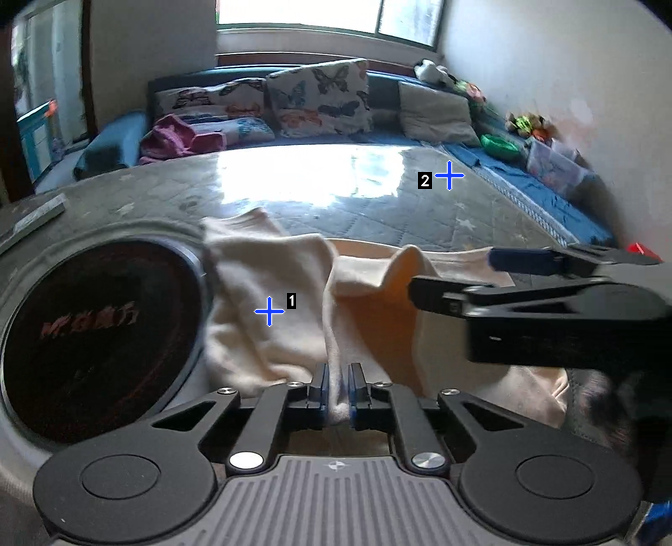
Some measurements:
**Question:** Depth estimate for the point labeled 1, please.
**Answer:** approx. 20.6 centimeters

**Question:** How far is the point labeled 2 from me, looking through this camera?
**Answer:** approx. 49.0 centimeters

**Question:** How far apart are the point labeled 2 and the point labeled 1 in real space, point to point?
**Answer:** approx. 43.2 centimeters

